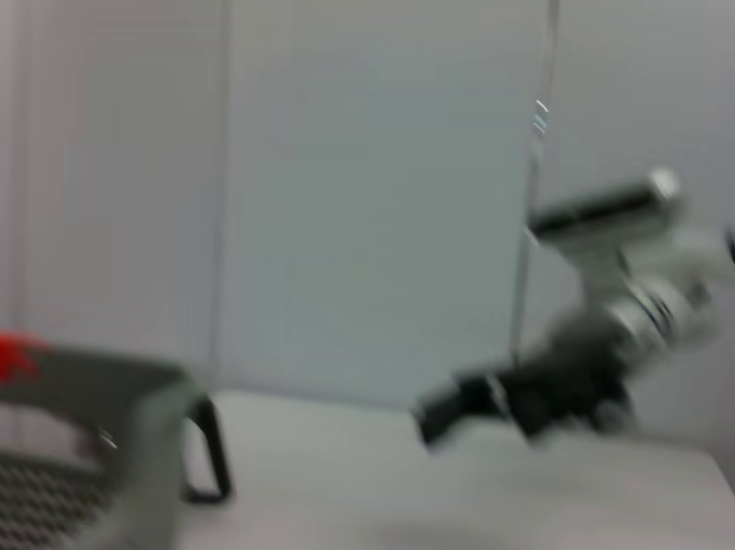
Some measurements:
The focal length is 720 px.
What depth would a depth sensor at the camera report for point 212,57 in cm? Roughly is fine. Use a full sentence.
Answer:
Point 212,57 is at a depth of 90 cm.
Can you tell how far point 528,271 is from the camera in cm? Roughly is fine. Use a full sentence.
Answer:
Relative to the camera, point 528,271 sits at a depth of 85 cm.
Point 569,190 to point 369,122, how far in cm? Roughly is fine. Use a full sentence.
Answer:
The estimated distance from point 369,122 to point 569,190 is 25 cm.
What's the camera's distance to point 369,122 in cm? Roughly is fine. Use a full sentence.
Answer:
The depth of point 369,122 is 87 cm.
How much distance separates the camera from point 676,379 in cm? Roughly is fine. Use a full sentence.
Answer:
Point 676,379 has a depth from the camera of 82 cm.
Report the depth value at point 353,38. Use cm. Roughly is fine. Use a full sentence.
Answer:
Point 353,38 has a depth from the camera of 86 cm.
